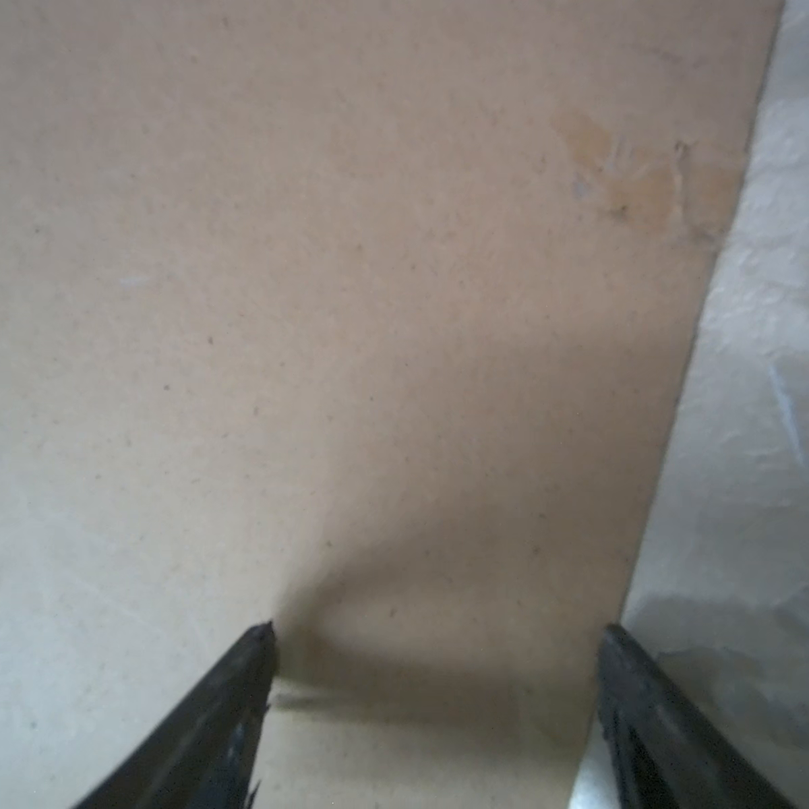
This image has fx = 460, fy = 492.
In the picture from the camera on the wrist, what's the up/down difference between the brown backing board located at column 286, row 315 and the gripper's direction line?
The end-effector-frame vertical offset from the gripper line to the brown backing board located at column 286, row 315 comes out to 2.2 in up.
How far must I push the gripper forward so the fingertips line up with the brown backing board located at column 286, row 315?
The approach depth from the fingertips to the brown backing board located at column 286, row 315 is about 1.5 in.
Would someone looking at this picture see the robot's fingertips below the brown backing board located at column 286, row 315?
Yes.
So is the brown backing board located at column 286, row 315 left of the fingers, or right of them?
Compared with the jaws, the brown backing board located at column 286, row 315 is off to the left.
